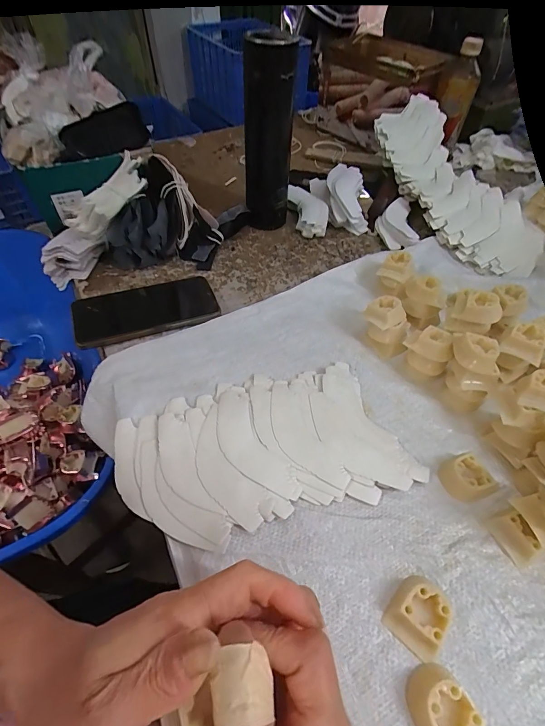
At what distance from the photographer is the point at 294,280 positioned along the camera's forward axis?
1.608ft

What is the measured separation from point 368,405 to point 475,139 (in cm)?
74.0

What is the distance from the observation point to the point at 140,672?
0.139 meters

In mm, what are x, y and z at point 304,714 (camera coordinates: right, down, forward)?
(12, 135, 138)

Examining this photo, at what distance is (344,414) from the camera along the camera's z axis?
1.138 feet

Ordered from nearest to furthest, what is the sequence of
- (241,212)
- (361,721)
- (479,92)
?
(361,721) → (241,212) → (479,92)

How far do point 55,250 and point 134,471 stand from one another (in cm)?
31.6

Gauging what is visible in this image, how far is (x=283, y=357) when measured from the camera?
1.323 ft

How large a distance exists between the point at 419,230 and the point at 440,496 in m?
0.445

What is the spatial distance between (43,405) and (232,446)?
330mm

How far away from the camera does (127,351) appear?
1.301 feet

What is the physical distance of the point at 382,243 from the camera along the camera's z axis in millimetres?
568

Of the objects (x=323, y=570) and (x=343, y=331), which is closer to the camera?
(x=323, y=570)

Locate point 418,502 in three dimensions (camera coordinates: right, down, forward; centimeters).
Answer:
(12.4, 11.9, 30.5)

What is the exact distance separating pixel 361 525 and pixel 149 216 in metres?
0.437

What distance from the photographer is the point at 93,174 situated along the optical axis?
0.492 m

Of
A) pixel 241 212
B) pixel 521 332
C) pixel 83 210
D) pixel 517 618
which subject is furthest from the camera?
pixel 241 212

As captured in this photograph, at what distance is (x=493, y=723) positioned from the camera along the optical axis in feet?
0.734

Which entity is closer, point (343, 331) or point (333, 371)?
point (333, 371)

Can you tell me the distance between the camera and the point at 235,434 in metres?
0.328

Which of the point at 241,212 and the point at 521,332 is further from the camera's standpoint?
the point at 241,212

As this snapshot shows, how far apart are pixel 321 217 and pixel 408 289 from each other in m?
0.200

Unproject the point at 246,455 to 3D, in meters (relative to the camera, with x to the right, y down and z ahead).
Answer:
(-0.023, 0.081, 0.316)
